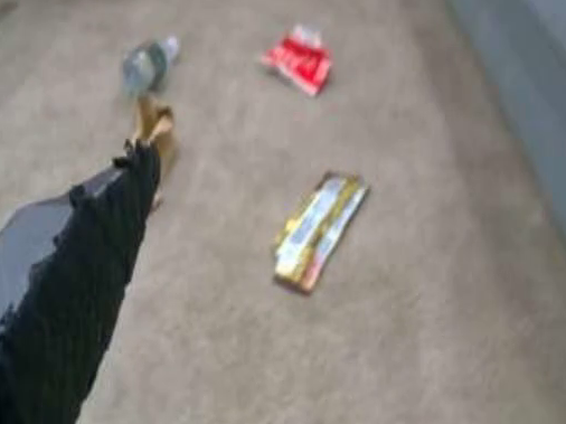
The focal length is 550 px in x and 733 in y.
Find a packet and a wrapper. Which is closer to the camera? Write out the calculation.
Packet: at (299, 59), depth ≈ 106.9 cm
Wrapper: at (320, 229), depth ≈ 72.7 cm
Compare the depths: 72.7 < 106.9
Closer to the camera: wrapper
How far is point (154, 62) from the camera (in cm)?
98.7
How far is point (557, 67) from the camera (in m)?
0.738
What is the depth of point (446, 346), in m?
0.609
